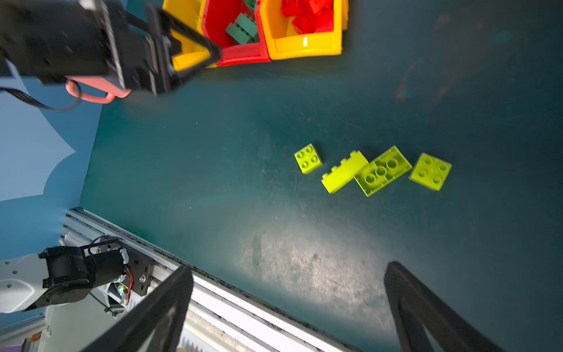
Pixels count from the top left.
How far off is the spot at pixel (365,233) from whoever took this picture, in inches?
~10.9 in

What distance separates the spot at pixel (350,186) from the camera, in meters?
~0.292 m

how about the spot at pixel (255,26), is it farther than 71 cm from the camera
No

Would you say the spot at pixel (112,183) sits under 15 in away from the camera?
No

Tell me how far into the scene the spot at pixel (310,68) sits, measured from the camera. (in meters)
~0.342 m

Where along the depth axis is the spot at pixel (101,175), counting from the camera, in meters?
~0.544 m

